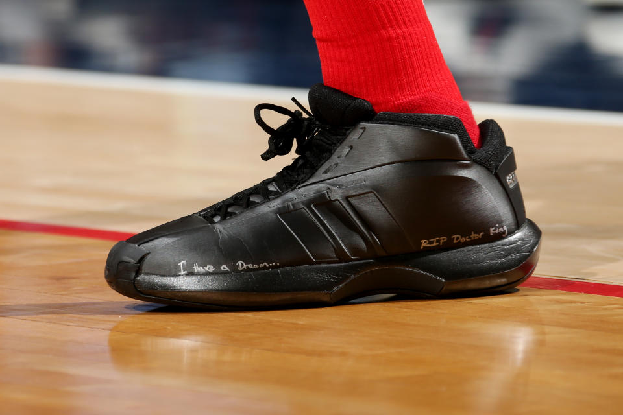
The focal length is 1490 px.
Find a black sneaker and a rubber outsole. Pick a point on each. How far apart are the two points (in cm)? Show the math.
Black sneaker: pixel (346, 217), depth ≈ 112.8 cm
Rubber outsole: pixel (335, 277), depth ≈ 112.3 cm
Difference across the image ≈ 4.6 cm
Depth difference = 112.8 − 112.3 = 0.5 cm
Total distance = √(difference across the image² + depth difference²) = √(4.6² + 0.5²) = 4.6 cm
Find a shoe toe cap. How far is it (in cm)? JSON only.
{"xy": [158, 252], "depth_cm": 110.2}
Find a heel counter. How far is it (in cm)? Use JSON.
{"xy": [511, 185], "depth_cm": 116.4}
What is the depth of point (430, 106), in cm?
116.0
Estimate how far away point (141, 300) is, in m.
1.121
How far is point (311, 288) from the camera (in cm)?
111.6
